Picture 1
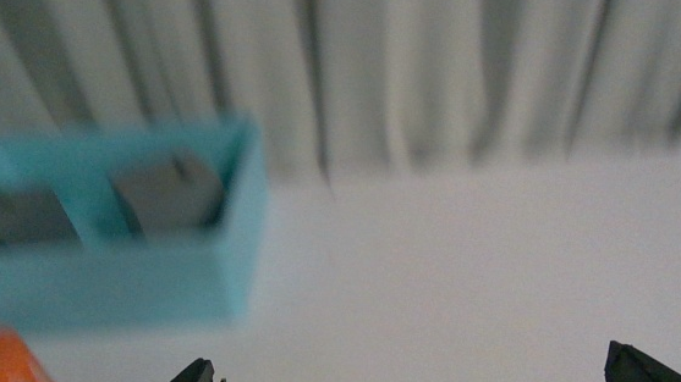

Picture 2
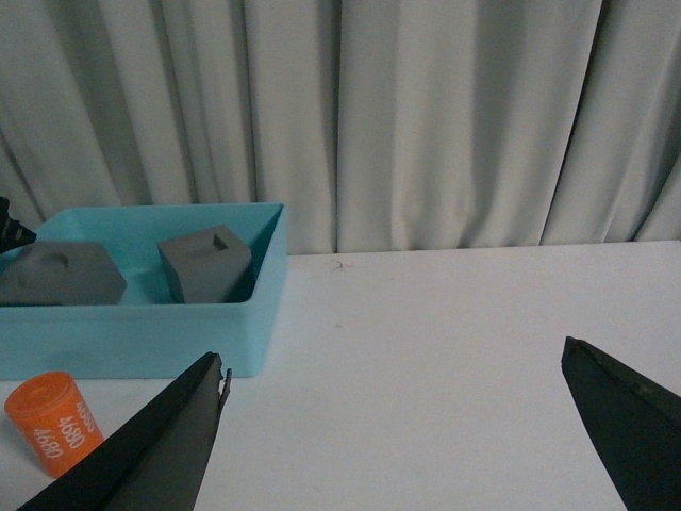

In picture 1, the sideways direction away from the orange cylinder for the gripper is right.
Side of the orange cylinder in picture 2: left.
